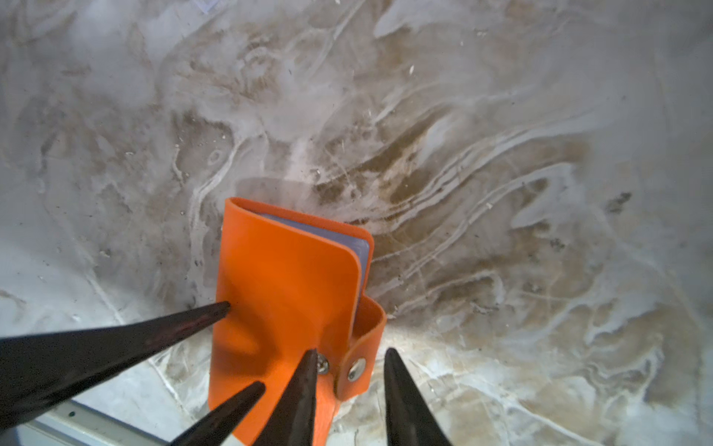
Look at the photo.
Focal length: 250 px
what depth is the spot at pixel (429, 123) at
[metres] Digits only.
0.105
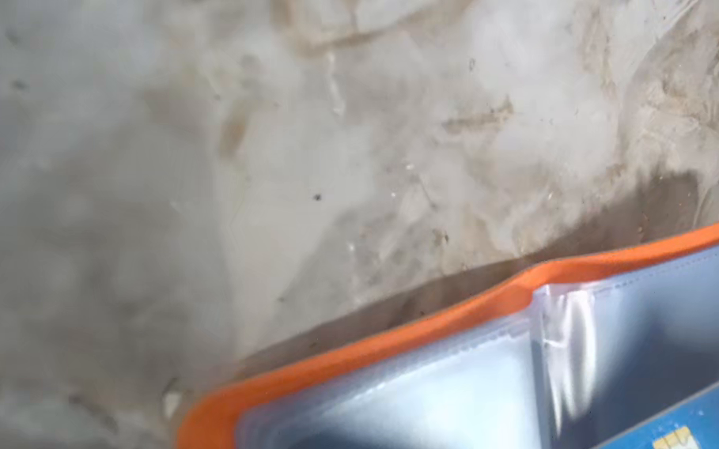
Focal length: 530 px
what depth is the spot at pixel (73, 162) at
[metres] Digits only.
0.074
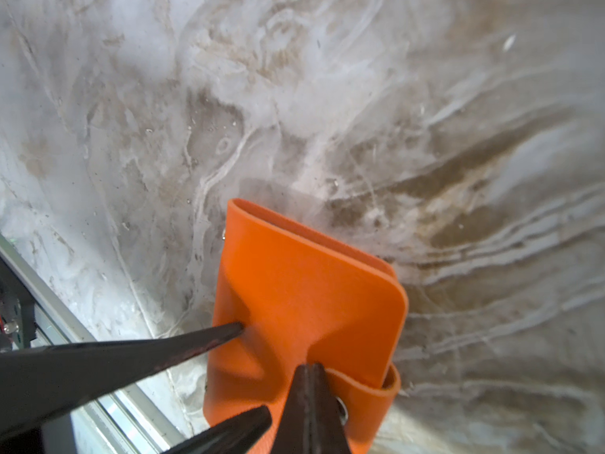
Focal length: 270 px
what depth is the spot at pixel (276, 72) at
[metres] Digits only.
0.096
